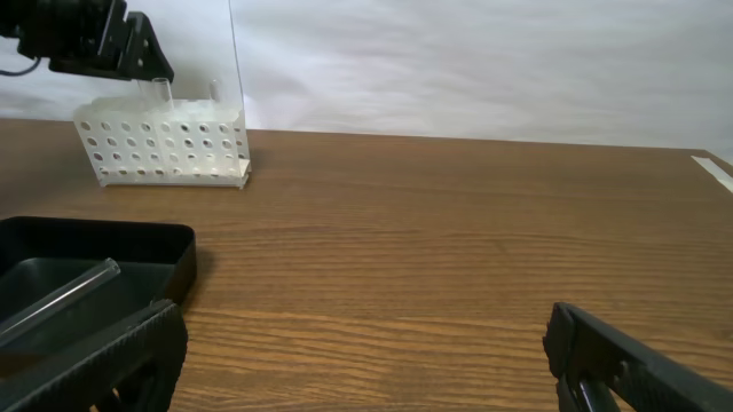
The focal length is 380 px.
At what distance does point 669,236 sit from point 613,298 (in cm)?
15.4

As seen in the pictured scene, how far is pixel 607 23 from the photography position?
1.711 ft

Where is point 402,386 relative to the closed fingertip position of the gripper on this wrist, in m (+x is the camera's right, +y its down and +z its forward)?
(0.026, 0.094, 0.163)

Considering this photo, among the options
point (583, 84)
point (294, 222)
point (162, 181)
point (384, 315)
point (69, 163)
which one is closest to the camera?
point (384, 315)

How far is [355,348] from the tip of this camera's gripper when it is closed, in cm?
20.2

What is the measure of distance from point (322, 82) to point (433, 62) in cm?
17.1

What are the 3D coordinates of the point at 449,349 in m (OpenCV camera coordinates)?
(0.065, 0.108, 0.289)

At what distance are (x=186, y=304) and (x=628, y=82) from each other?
0.67m

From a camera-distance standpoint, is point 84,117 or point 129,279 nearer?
point 129,279

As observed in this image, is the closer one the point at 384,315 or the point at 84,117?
the point at 384,315

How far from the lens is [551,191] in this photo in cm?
49.5

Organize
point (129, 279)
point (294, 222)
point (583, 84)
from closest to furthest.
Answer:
point (129, 279)
point (294, 222)
point (583, 84)

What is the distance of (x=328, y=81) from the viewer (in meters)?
0.58

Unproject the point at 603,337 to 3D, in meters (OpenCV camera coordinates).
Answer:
(0.049, 0.026, 0.077)

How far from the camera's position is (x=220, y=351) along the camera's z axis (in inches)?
11.01

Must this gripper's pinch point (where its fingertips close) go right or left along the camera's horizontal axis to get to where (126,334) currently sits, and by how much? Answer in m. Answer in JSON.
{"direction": "left", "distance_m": 0.051}

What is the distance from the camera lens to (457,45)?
1.789 feet

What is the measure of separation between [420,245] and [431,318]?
9.6 centimetres

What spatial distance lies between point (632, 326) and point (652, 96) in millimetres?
441

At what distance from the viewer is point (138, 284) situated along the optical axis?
330 mm

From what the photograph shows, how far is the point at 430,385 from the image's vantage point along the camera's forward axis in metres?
0.26

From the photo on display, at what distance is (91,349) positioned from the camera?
0.232ft

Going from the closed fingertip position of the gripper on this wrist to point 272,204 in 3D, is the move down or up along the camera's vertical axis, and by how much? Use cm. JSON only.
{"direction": "up", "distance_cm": 3.7}

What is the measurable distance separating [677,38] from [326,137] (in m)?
0.53

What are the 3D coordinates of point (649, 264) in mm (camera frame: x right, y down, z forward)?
(291, 57, 380)

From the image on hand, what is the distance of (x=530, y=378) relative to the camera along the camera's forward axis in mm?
271

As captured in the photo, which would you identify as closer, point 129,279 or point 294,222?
point 129,279
